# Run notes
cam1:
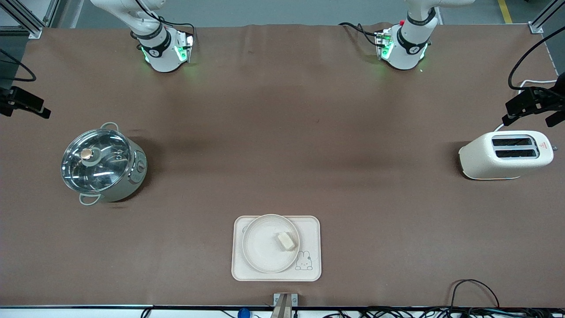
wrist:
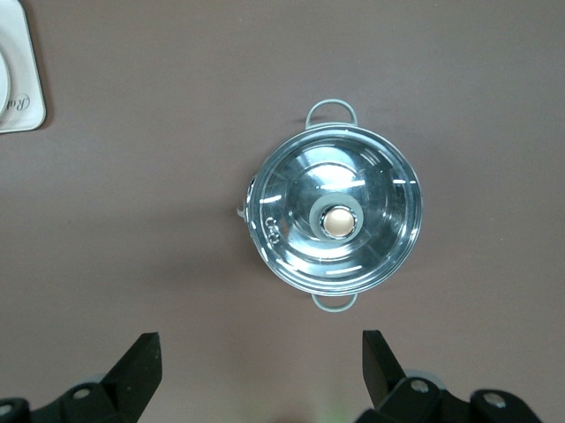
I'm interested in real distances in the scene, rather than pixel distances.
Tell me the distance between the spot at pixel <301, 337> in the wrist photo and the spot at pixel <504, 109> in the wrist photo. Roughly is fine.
Close to 538 mm.
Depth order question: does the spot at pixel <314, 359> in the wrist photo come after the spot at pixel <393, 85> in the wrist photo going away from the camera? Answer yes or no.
yes
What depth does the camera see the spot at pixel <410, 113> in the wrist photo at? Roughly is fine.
573 mm from the camera.
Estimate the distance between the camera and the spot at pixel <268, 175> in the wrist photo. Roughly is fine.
About 542 mm.
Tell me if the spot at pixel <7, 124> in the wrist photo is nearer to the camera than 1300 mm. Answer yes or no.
yes
